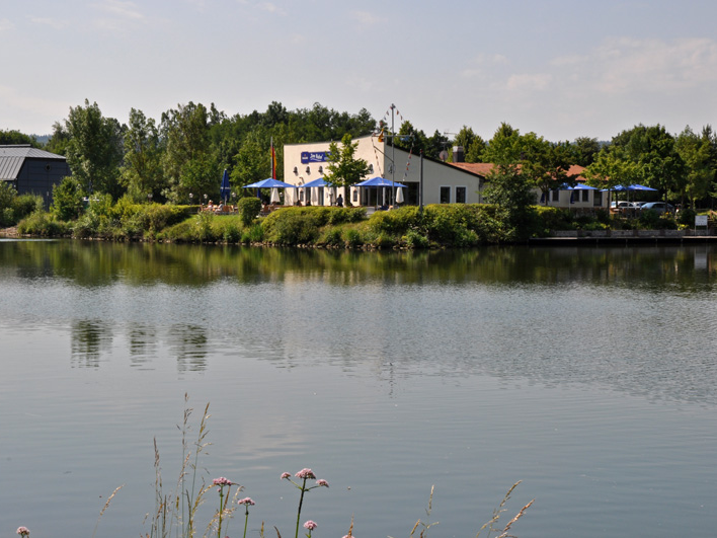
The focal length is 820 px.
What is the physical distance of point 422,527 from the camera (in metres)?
9.59

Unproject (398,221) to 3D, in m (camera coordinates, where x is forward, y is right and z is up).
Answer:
(64.73, 3.14, 3.74)

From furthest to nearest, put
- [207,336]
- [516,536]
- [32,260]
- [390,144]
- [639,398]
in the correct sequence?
1. [390,144]
2. [32,260]
3. [207,336]
4. [639,398]
5. [516,536]

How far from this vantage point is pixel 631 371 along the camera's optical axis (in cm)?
1884

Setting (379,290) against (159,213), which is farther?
(159,213)

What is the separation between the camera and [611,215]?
79.0m

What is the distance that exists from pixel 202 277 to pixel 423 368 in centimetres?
2469

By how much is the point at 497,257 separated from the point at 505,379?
37.6m

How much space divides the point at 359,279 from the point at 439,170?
116 feet

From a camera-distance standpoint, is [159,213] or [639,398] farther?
[159,213]

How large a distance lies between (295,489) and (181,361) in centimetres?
942

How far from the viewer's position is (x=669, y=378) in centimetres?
1803

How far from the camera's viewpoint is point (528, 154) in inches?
3021

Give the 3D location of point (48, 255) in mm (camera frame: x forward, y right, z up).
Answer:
(56921, -21536, 914)

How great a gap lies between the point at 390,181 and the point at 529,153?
1546 cm

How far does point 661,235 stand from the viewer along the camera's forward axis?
74.3 metres

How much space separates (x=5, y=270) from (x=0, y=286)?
899cm

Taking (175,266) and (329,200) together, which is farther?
(329,200)

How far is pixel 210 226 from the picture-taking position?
74980 millimetres

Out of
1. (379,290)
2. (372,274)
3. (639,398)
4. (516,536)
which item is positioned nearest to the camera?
(516,536)

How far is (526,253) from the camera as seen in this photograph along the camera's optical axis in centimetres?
5923

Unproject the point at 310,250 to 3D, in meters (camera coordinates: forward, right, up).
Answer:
(64.21, -3.75, 1.42)

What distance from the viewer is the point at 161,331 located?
24359 mm
